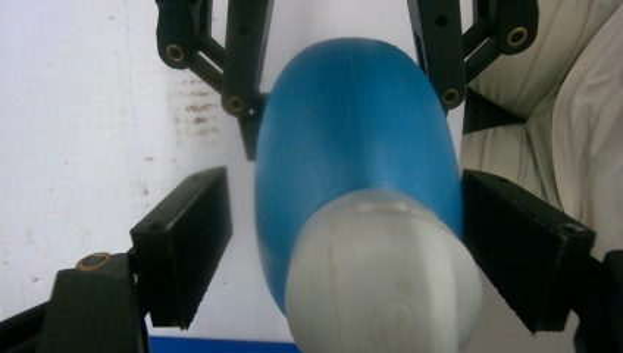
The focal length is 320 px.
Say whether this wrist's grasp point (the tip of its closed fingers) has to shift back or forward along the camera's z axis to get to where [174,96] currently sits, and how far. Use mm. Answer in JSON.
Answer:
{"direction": "forward", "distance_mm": 171}

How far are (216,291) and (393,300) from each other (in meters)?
0.31

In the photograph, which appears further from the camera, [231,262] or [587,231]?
[231,262]

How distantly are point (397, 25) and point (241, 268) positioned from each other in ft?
0.87

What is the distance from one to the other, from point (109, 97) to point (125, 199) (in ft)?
0.31

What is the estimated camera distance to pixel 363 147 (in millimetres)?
72

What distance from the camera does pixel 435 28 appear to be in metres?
0.07

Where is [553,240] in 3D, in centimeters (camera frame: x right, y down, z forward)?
(6.2, 1.6, 8.1)

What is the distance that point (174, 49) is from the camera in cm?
7.5

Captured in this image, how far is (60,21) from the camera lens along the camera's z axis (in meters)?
0.27

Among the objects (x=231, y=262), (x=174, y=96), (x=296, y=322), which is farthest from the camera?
(x=231, y=262)

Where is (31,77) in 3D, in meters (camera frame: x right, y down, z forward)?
(-0.249, -0.089, 0.282)

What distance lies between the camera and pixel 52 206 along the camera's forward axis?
0.988 feet

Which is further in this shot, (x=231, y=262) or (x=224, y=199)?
(x=231, y=262)

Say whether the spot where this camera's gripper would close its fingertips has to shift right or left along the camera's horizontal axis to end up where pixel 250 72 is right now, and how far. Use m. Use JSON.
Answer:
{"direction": "left", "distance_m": 0.025}

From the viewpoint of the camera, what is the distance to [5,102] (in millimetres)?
285

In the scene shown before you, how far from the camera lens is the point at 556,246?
0.08m

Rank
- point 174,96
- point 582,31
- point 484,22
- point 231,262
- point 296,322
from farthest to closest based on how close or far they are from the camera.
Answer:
point 582,31, point 231,262, point 174,96, point 484,22, point 296,322

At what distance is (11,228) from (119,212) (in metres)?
0.11

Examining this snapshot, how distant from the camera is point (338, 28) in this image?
27.6 centimetres

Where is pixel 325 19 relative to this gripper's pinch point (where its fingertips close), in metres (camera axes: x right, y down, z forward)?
(0.002, -0.143, 0.161)

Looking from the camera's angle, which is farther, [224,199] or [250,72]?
[224,199]

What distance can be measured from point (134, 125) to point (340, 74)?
0.27 meters

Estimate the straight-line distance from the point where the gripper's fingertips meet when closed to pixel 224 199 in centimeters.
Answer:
4.3

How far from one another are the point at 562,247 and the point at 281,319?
0.946 feet

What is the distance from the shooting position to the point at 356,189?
0.07 m

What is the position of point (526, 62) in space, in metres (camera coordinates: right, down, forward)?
(0.267, -0.142, 0.393)
